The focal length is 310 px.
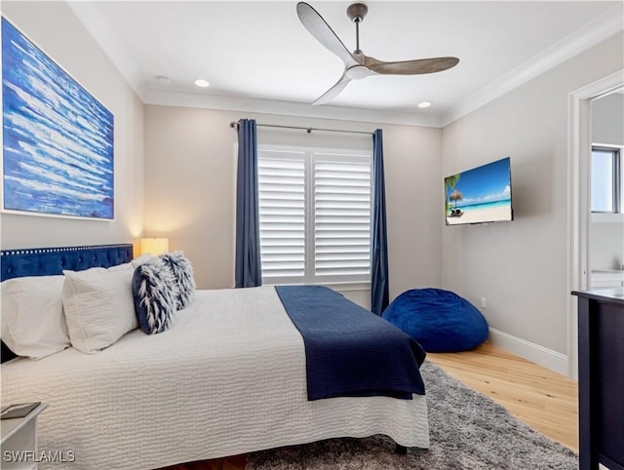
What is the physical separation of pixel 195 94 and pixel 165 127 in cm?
52

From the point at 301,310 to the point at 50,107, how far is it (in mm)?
1901

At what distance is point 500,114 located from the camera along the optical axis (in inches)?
133

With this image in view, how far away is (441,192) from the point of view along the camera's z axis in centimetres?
438

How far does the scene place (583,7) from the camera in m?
2.19

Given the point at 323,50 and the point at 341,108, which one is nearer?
the point at 323,50

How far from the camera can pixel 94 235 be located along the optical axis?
2.33 metres

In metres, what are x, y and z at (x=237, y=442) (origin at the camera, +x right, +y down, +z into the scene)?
(-0.35, 0.96, 1.44)

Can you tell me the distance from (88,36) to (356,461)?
3257 millimetres

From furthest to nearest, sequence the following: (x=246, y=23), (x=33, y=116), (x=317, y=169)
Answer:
(x=317, y=169) > (x=246, y=23) > (x=33, y=116)

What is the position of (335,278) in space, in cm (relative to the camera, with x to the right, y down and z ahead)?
(31, 56, 405)

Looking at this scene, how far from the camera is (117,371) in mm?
1307

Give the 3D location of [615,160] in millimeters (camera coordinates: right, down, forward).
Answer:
(3559, -874, 3646)

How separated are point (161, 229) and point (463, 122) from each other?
3.91 m

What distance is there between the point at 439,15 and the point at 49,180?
2786mm

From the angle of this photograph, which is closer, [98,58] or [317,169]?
[98,58]

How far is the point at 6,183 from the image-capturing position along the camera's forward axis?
1456mm

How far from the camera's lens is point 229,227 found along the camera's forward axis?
374 centimetres

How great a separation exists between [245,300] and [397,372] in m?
1.33

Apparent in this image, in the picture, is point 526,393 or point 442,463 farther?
point 526,393

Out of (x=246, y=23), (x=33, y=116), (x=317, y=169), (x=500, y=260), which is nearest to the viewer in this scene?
(x=33, y=116)

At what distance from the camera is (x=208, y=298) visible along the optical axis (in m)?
2.56

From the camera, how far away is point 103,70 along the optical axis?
8.16 feet
